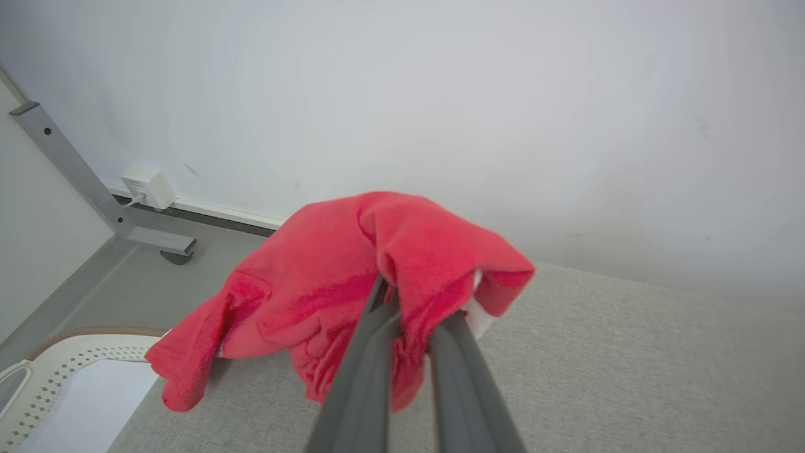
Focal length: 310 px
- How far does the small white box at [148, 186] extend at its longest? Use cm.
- 11.9 cm
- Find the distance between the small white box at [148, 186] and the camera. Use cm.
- 72.4 cm
